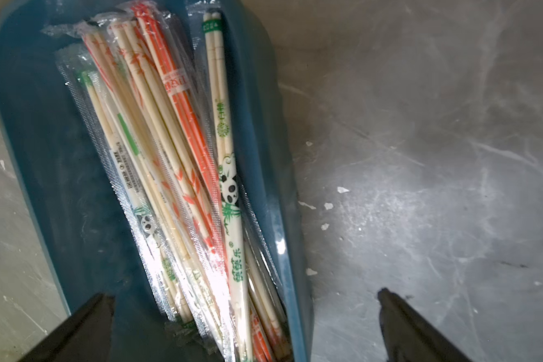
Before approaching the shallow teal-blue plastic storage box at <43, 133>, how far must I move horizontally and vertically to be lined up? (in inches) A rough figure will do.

Left by 5 inches; up by 1 inch.

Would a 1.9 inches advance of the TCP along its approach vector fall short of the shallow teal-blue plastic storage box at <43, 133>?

Yes.

